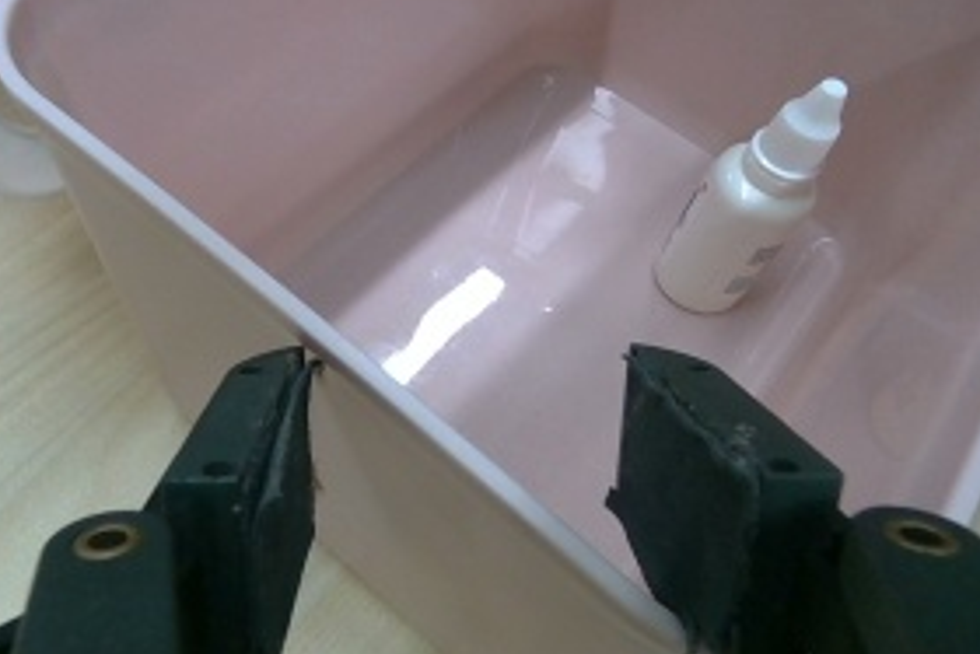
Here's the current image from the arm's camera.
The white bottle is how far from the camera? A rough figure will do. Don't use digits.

twenty-one centimetres

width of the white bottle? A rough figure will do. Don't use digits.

three centimetres

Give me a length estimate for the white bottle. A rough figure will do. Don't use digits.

eight centimetres

